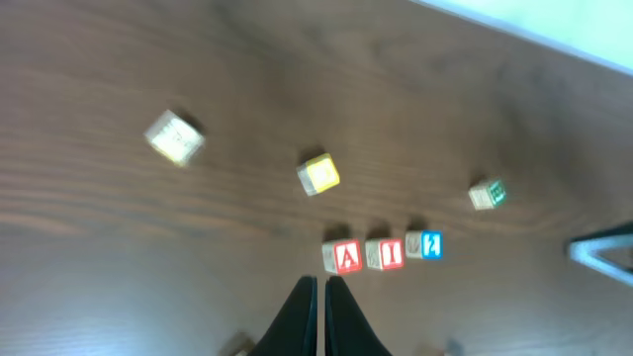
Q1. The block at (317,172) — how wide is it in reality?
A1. 3.8cm

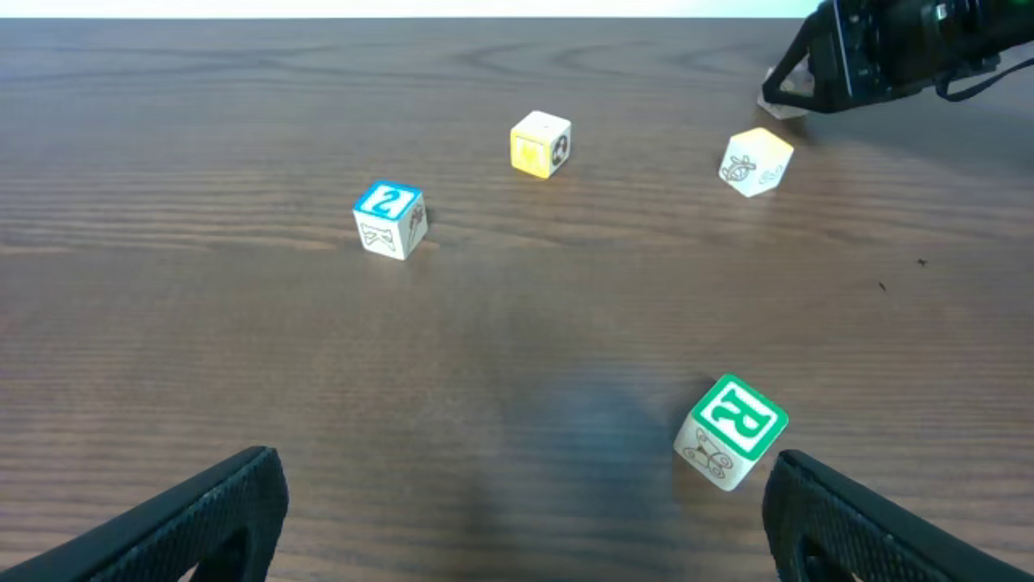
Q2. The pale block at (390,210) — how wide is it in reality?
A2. 4.3cm

